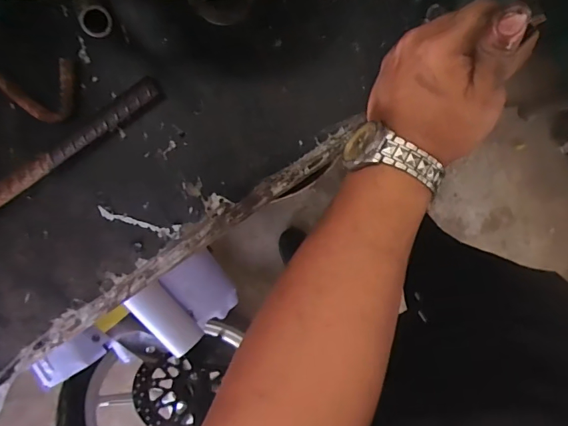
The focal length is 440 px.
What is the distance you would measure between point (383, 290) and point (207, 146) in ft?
0.59

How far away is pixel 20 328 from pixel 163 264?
5.43 inches

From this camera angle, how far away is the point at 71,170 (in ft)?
1.17

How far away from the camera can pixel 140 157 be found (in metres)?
0.36

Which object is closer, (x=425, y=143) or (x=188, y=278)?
(x=425, y=143)

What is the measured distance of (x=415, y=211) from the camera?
29.0 cm

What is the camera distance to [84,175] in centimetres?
36.0

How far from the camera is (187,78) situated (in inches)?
14.09

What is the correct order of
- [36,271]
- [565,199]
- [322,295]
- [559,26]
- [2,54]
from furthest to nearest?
[565,199], [36,271], [2,54], [559,26], [322,295]

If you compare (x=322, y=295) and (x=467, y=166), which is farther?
(x=467, y=166)

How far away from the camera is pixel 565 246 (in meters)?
1.24

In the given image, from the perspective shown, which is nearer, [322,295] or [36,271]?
[322,295]

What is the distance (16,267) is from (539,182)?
4.097ft

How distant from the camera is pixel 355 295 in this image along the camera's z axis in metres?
0.27

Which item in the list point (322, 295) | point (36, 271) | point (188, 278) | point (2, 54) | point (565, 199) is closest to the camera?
point (322, 295)

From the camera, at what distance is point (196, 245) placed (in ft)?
1.21

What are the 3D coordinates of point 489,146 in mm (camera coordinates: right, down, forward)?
(550, -179, 1180)

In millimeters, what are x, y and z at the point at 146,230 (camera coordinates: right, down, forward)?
(-114, 15, 368)

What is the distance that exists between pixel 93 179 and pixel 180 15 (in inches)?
5.79

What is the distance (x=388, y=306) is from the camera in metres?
0.28

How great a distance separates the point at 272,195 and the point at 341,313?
131 millimetres

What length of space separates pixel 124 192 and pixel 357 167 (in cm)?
19.1

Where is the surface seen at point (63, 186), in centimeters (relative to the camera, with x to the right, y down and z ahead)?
(-17.9, -2.1, 36.2)
